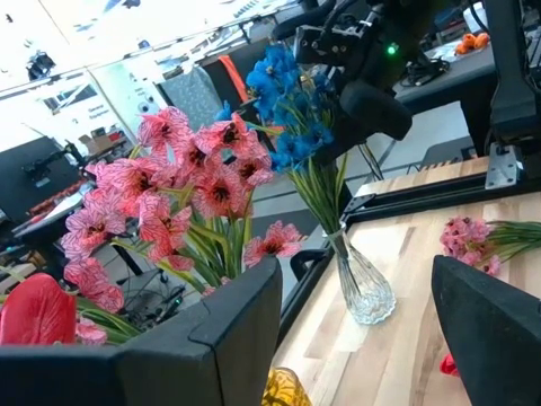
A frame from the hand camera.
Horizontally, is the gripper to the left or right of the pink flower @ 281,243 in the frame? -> right
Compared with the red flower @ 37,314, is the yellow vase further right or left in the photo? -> right
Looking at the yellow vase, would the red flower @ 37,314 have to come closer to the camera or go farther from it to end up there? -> farther
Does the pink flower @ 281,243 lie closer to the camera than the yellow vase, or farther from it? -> closer
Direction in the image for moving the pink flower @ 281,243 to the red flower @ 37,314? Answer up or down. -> down
